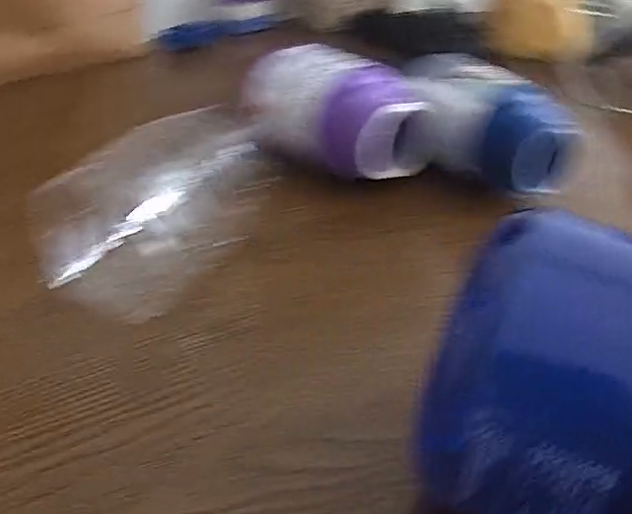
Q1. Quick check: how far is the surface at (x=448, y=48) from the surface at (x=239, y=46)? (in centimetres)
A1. roughly 21.1 cm

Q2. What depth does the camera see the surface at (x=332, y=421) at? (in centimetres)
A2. roughly 19.9 cm

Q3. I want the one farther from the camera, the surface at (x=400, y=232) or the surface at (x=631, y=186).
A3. the surface at (x=631, y=186)

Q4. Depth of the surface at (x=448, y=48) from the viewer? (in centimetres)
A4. roughly 46.7 cm

